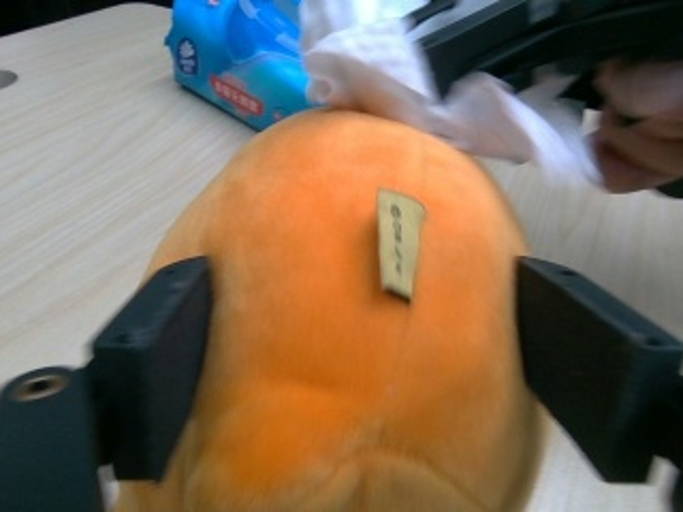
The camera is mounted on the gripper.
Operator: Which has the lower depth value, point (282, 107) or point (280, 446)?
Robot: Point (280, 446)
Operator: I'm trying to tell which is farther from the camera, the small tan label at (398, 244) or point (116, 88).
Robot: Point (116, 88)
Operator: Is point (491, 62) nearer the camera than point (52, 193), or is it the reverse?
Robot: Point (491, 62)
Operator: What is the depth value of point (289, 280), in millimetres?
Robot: 82 mm
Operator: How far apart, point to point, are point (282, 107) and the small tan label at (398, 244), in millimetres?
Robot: 235 mm
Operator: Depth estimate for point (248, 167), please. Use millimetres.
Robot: 96 mm
